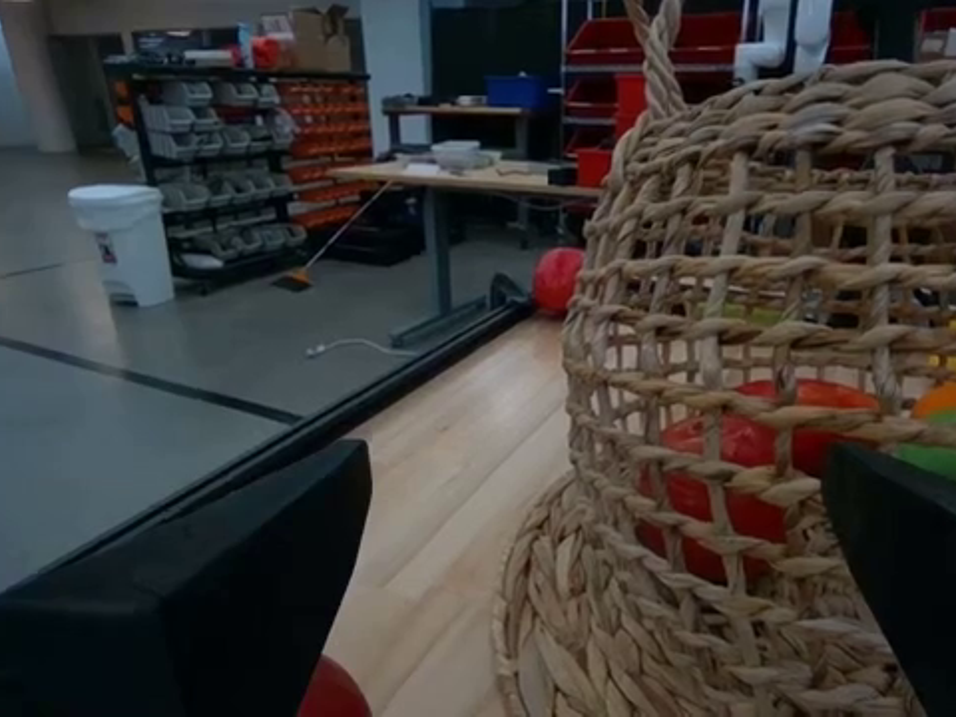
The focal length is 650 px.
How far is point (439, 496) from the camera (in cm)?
40.0
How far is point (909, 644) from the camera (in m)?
0.087
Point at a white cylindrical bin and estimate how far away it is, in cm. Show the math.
Pixel: (116, 208)
Edges: (113, 186), (128, 299)
Span in the image = sqrt((128 - 113)**2 + (299 - 186)**2) = 114 px
Physical span ~ 51.3 cm
Depth = focal length * physical span / span in the image = 650 * 51.3 / 114 = 292.5 cm
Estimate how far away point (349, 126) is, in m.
3.962
